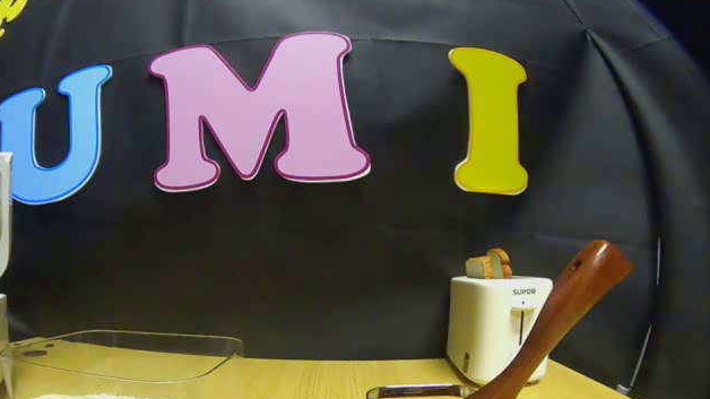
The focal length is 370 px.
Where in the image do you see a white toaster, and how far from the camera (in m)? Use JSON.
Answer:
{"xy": [494, 326], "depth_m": 0.446}

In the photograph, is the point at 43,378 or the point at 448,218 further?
the point at 448,218

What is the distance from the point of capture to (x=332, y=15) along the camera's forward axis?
616mm

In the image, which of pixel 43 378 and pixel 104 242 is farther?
pixel 104 242

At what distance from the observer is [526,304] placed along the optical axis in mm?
439

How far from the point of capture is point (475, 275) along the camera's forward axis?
0.564 m

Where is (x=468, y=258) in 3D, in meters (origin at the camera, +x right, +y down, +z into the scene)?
(0.209, 0.104, 0.626)

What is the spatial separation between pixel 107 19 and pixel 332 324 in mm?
847

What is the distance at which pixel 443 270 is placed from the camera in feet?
2.037

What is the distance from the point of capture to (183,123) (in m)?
0.560

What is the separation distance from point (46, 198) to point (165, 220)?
10.52 inches

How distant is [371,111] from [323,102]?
0.079 m

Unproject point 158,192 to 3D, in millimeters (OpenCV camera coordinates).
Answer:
(-327, -23, 553)

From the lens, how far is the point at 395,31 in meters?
0.620

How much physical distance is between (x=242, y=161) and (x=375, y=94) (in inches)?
10.29

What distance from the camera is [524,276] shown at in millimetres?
632

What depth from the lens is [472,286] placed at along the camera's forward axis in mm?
508

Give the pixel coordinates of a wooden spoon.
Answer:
[512,365]
